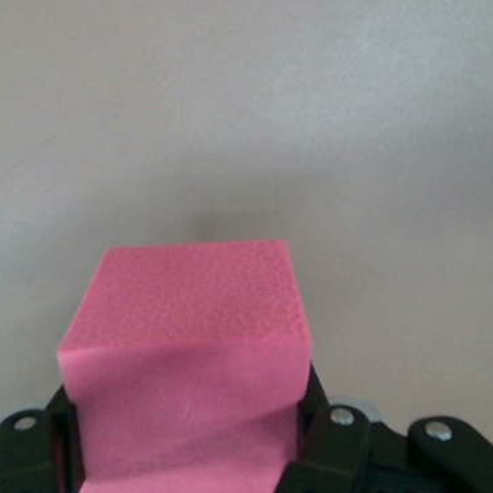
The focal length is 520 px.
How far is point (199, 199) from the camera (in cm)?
34.4
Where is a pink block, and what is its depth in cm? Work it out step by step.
Location: (184, 352)
Edges: (61, 368), (308, 368)
Apparent span = 308 - 61 = 247 px
Physical span ~ 5.6 cm
Depth = focal length * physical span / apparent span = 520 * 5.6 / 247 = 11.8 cm
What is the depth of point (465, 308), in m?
0.334
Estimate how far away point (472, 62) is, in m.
0.320
